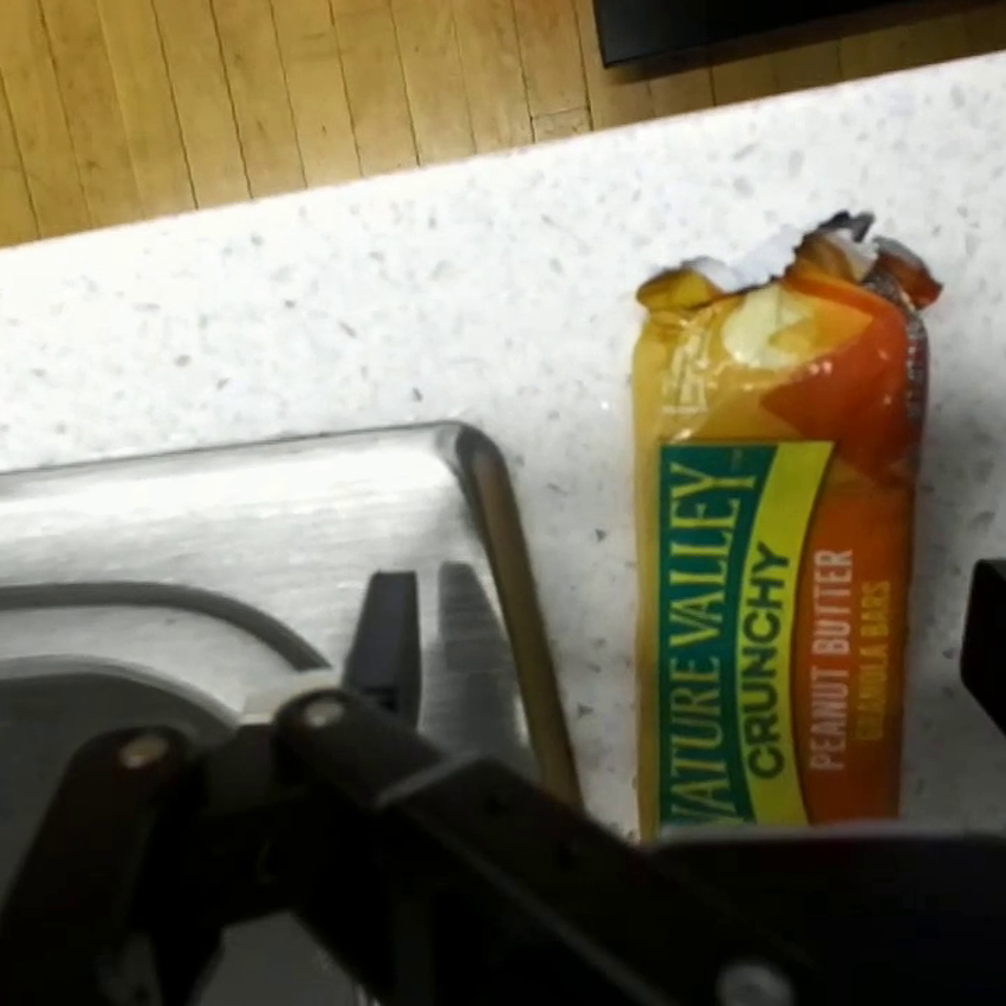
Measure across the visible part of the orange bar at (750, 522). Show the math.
True span ≈ 4.0 cm
Edge pixels: (636, 525), (912, 520)
Span in the image = sqrt((912 - 636)^2 + (525 - 520)^2) = 276 px
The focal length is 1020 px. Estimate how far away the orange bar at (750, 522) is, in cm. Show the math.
Depth = focal length * true span / span in the image = 1020 * 4.0 / 276 = 14.8 cm
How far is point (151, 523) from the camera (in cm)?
18.5
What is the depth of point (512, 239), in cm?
17.0
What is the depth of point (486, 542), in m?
0.178
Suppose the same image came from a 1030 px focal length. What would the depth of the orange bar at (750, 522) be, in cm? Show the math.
Depth = focal length * true span / span in the image = 1030 * 4.0 / 276 = 14.9 cm
